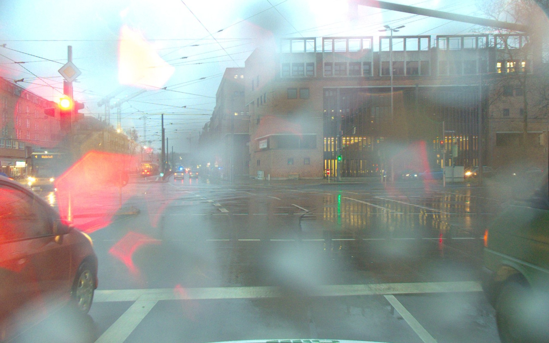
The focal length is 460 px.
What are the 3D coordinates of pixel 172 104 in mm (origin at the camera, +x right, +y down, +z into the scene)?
(-2973, -1705, 12881)

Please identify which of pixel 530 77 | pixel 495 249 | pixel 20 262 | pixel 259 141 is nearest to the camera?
pixel 20 262

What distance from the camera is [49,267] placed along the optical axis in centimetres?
386

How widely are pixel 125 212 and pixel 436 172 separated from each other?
40.4 m

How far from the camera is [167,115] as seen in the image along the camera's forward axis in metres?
13.1

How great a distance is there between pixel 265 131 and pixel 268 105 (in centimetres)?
420

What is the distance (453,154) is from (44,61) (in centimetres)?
3991

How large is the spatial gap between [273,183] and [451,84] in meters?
29.6

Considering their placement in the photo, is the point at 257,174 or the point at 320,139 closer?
the point at 320,139

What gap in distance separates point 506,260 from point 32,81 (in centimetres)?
1173

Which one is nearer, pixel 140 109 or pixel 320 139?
pixel 140 109

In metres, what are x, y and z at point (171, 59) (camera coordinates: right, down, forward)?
(-3.03, -2.93, 12.97)

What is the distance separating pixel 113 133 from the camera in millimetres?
12640

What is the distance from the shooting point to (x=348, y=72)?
225 ft

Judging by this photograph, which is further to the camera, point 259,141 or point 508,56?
point 259,141

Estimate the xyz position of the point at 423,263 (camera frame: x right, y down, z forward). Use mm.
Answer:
(2300, 1443, 7362)

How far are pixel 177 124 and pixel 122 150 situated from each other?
1655 millimetres

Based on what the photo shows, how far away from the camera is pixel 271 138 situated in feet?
231

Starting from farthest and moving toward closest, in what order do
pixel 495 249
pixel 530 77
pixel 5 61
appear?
pixel 530 77, pixel 5 61, pixel 495 249

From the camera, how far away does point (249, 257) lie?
7893 millimetres

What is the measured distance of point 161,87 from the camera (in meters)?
12.9

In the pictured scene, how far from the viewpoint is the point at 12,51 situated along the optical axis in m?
11.4

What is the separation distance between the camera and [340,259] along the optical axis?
25.7ft
